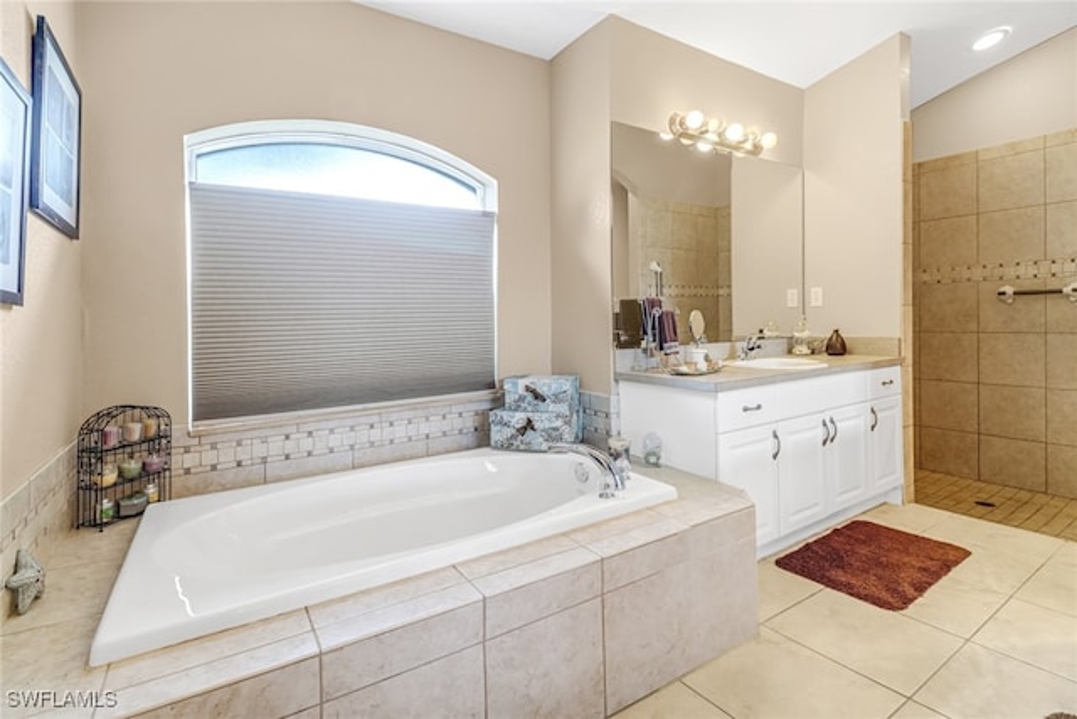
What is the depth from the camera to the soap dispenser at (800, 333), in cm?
330.1
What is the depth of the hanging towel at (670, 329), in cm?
254.9
